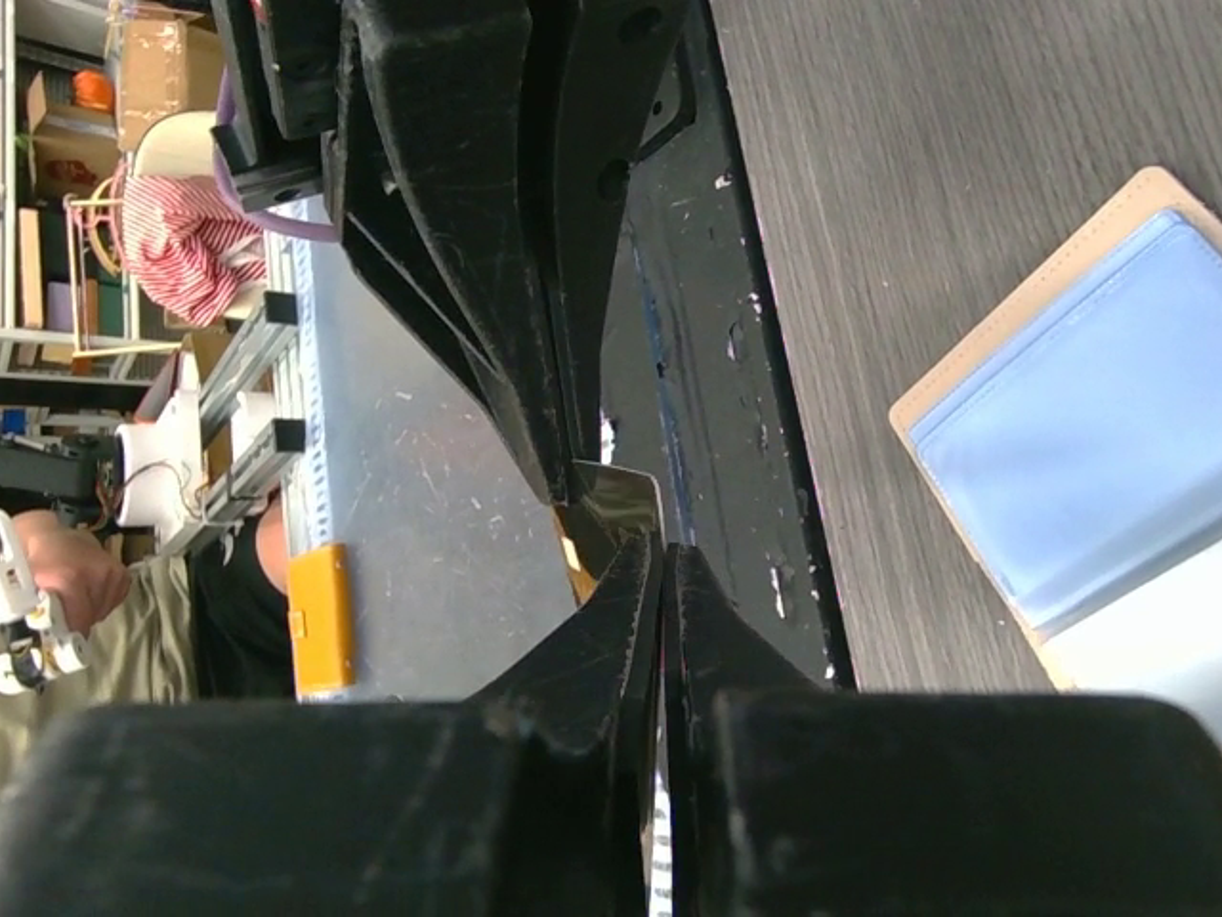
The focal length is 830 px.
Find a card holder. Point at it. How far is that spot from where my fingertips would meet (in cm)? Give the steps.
Where the fingertips would meet: pixel (659, 555), depth ≈ 14.9 cm
Card holder: pixel (1152, 415), depth ≈ 20.7 cm
Forward = object depth - fingertip depth = 20.7 - 14.9 = 5.8 cm
Right of the fingertips ≈ 12.3 cm
Down from the fingertips ≈ -2.9 cm
Total distance = √(forward² + right² + down²) = √(5.8² + 12.3² + (-2.9)²) = 13.9 cm
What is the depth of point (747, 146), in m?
0.324
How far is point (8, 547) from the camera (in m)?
0.786
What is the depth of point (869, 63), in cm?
28.1
